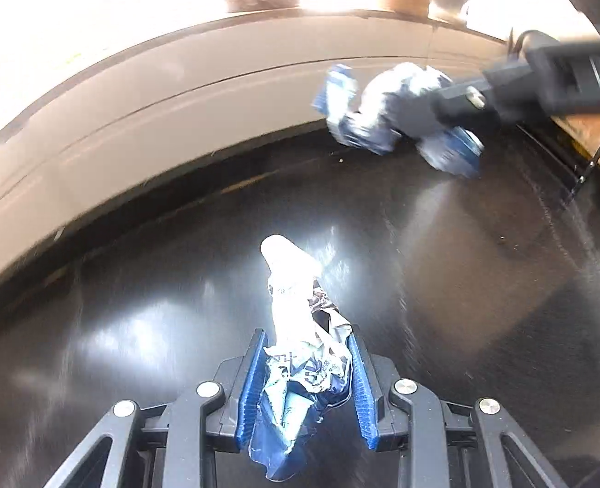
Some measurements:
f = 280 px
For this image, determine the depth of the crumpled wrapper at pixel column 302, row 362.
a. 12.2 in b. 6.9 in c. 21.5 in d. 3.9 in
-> d. 3.9 in
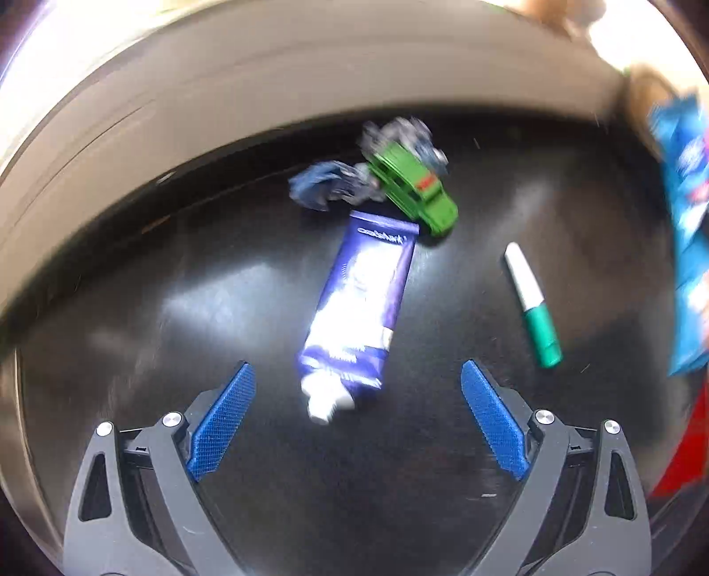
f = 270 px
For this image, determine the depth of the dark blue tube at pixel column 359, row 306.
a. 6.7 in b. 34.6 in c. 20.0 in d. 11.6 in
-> a. 6.7 in
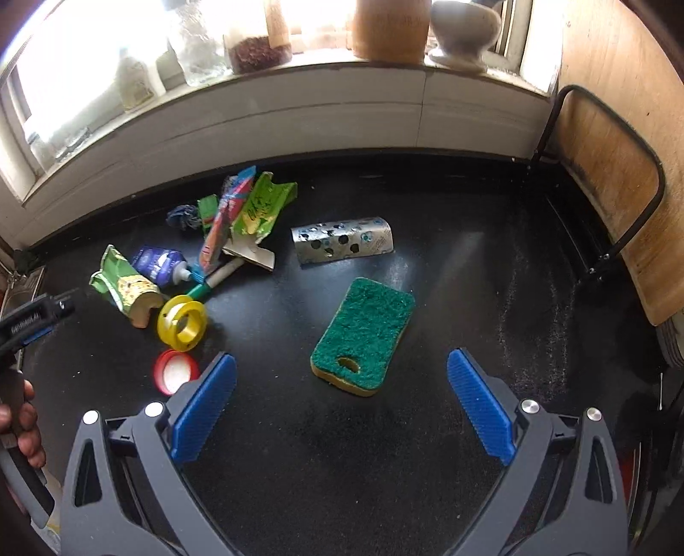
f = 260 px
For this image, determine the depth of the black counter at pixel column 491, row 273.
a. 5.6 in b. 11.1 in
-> b. 11.1 in
